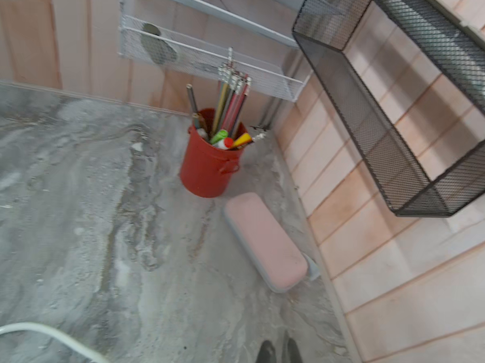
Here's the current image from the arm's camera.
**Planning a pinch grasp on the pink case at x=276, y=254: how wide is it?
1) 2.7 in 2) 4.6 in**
1)

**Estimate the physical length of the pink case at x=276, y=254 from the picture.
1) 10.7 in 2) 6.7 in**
2)

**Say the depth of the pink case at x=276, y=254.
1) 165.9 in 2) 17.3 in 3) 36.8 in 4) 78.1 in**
2)

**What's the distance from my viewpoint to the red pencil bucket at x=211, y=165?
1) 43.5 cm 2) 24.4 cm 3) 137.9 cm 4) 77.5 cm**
1)

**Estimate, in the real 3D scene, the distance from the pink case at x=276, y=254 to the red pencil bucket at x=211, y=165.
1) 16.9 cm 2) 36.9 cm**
1)

